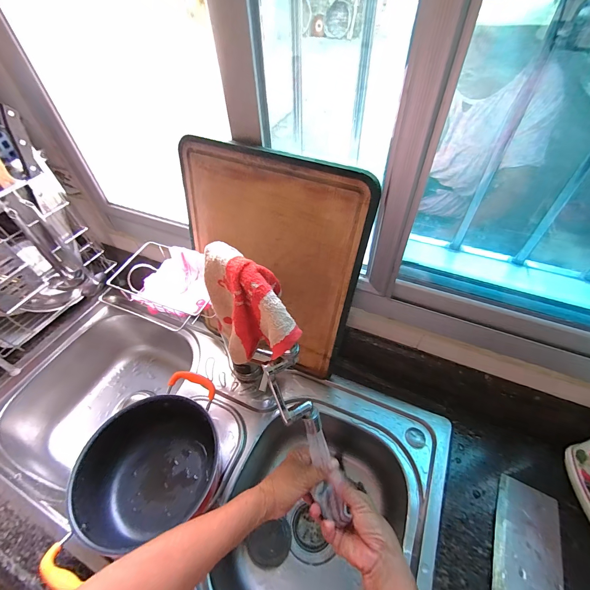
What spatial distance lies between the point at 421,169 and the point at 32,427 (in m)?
0.898

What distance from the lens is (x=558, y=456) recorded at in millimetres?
486

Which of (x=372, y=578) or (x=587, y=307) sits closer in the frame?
(x=372, y=578)

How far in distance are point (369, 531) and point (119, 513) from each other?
1.232 ft

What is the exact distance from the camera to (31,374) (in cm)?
65.8

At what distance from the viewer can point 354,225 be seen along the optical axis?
39.3cm

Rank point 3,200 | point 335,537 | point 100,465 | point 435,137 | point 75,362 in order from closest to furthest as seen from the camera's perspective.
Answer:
point 435,137, point 335,537, point 100,465, point 3,200, point 75,362

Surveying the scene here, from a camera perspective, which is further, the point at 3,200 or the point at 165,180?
the point at 165,180

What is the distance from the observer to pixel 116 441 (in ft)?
1.613

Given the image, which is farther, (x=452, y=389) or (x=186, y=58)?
(x=186, y=58)

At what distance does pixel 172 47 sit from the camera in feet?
2.083

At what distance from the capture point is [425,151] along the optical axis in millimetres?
317

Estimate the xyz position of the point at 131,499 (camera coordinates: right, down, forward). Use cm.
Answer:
(-26.4, 33.0, 48.5)

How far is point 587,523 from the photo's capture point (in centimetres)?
43.4

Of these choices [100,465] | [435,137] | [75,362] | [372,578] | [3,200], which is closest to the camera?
[435,137]

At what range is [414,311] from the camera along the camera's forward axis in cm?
59.5

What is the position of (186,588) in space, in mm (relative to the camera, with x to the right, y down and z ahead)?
(-112, 305, 313)

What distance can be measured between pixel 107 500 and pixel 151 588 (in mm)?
238

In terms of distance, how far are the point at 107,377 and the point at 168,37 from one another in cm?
80.9

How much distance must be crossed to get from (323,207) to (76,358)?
2.355 ft

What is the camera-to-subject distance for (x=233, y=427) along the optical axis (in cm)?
59.7

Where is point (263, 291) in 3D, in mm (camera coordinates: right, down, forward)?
(-33, -3, 316)

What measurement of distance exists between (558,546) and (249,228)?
2.085 feet
